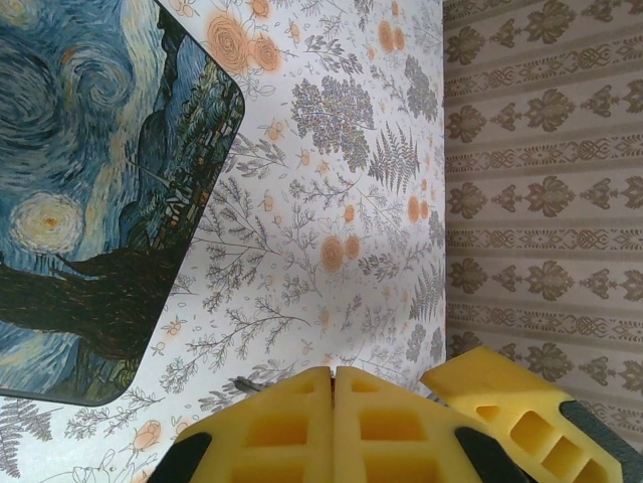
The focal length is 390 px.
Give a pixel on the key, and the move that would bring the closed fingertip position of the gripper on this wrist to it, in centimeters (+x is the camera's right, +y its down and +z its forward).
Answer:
[246,384], offset (-6.7, 8.4, 23.1)

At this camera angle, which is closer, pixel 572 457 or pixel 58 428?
pixel 572 457

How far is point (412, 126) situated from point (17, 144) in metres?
0.52

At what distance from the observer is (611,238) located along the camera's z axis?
598 mm

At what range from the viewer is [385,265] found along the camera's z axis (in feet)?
1.70

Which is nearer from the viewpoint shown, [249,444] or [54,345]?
[249,444]

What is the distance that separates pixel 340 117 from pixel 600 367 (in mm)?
569

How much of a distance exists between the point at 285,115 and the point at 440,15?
478 millimetres

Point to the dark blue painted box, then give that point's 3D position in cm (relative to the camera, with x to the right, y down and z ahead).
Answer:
(89, 191), at (-9.5, -2.0, 15.6)

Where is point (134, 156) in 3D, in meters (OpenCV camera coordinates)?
(-0.084, -0.038, 0.171)

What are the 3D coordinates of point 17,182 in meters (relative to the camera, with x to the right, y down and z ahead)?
(-0.109, -0.021, 0.137)

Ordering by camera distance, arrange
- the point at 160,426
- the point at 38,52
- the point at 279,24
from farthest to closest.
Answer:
1. the point at 279,24
2. the point at 160,426
3. the point at 38,52

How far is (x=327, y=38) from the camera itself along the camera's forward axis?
1.340ft

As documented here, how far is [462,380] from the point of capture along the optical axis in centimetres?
11.3

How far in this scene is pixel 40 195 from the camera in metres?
0.14

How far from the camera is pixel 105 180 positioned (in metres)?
0.16

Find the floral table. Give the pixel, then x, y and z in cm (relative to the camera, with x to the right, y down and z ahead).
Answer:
(333, 231), at (0.9, -1.1, 42.1)

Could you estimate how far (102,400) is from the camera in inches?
6.38

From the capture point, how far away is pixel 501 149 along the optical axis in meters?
0.69

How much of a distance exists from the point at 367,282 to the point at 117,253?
1.137 ft
